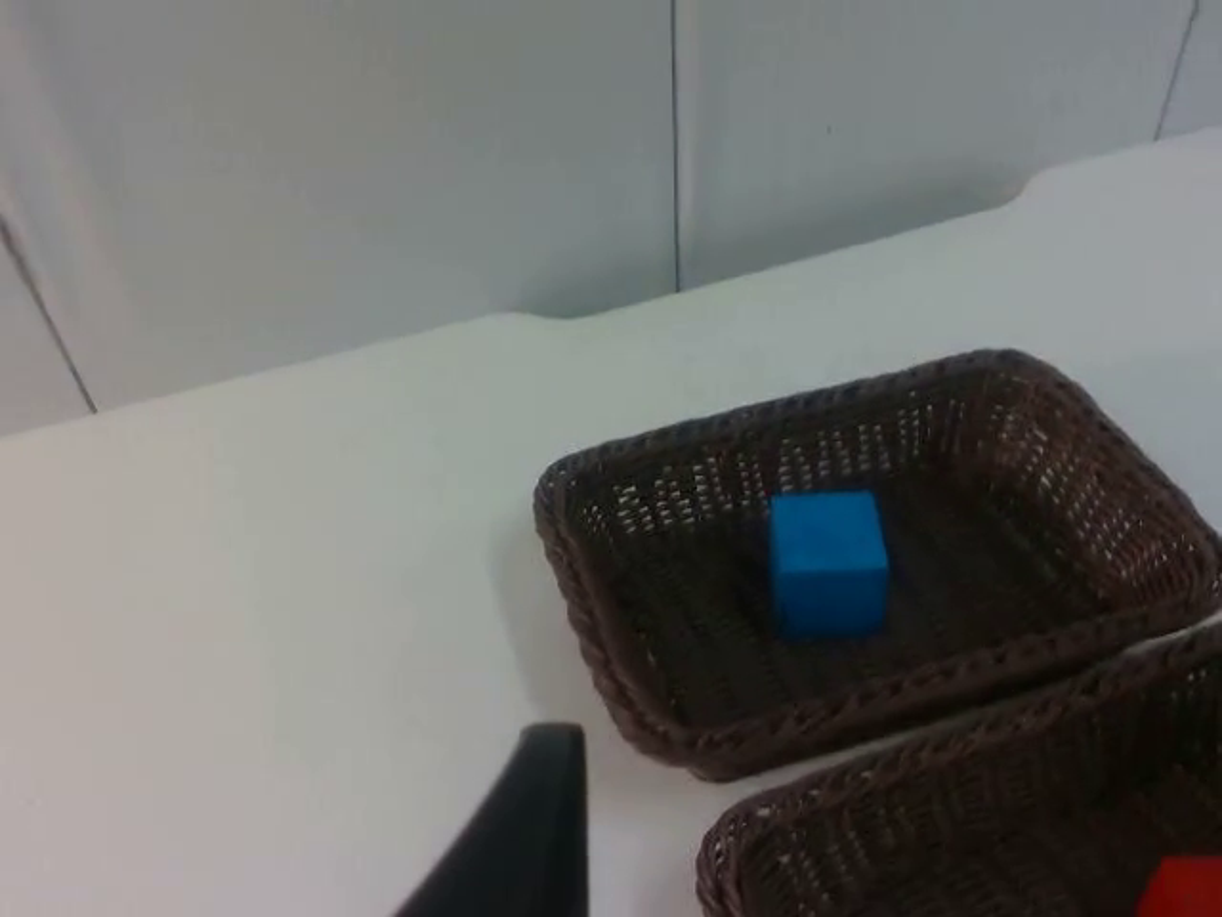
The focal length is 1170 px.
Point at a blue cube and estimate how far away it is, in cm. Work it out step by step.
Position in the image: (829, 553)
Opposite edges: (825, 494), (833, 635)
Span in pixels = √((833 − 825)² + (635 − 494)²) = 141 px
Real span ≈ 6.9 cm
Distance from the camera = focal length × real span / span in pixels = 1170 × 6.9 / 141 = 57.3 cm
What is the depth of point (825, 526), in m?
0.55
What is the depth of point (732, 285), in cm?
80.7
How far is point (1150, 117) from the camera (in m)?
0.90
